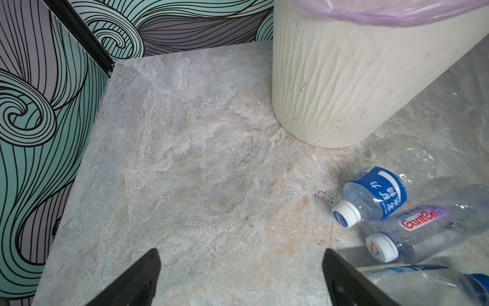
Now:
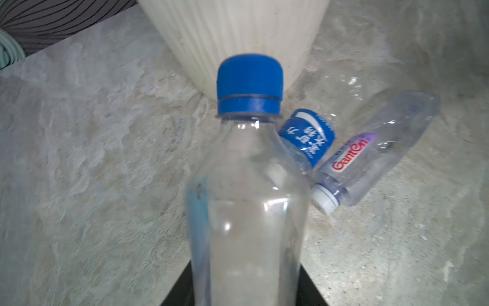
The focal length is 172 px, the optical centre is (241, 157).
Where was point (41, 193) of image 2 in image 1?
[129, 161]
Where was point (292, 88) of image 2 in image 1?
[360, 145]
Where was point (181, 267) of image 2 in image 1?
[236, 265]
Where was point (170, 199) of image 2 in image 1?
[237, 202]
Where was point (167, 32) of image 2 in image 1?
[294, 80]
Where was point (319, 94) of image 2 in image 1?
[383, 157]
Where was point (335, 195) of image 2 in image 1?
[397, 248]
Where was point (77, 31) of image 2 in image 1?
[187, 49]
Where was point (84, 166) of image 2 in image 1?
[170, 151]
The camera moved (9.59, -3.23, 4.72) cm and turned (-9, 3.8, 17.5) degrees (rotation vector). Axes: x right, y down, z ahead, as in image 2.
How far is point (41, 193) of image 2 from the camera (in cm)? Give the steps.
In image 1: (129, 161)
Lens distortion: small
Without the rotation = (129, 161) rotated by (9, -3.8, -17.5) degrees = (116, 171)
Disparity in x = 116 - 41 = 75 px
Pixels from centre = 116 - 241 = -125 px
Depth = (focal length * move right - pixels from centre * move ahead) / disparity = (172 * 9.59 - (-125) * 4.72) / 75 = (1649.48 - (-590)) / 75 = 2239.48 / 75 = 29.9 cm
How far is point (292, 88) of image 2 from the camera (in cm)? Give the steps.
In image 1: (360, 145)
Lens distortion: small, but non-square pixels can throw off triangulation
Depth by eye ≈ 28.0 cm
